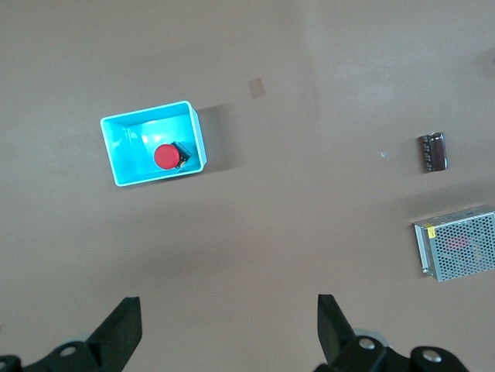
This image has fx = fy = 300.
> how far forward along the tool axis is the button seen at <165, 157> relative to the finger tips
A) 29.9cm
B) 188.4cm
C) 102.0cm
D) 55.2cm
A)
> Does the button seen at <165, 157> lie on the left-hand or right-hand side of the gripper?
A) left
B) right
A)
